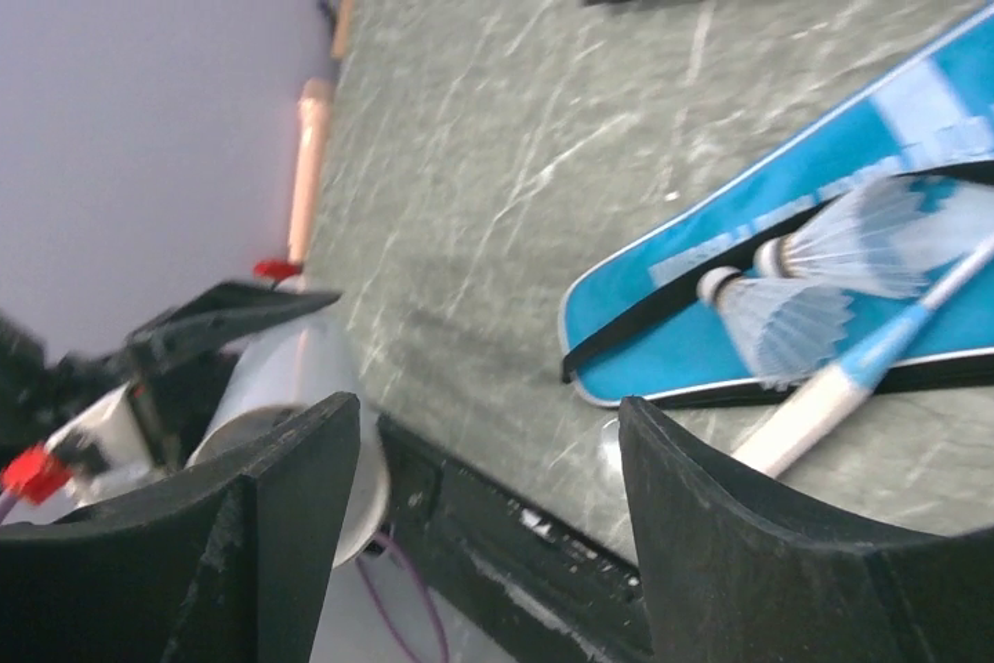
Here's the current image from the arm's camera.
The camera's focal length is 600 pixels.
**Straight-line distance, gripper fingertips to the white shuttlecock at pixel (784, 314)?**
About 22.0 cm

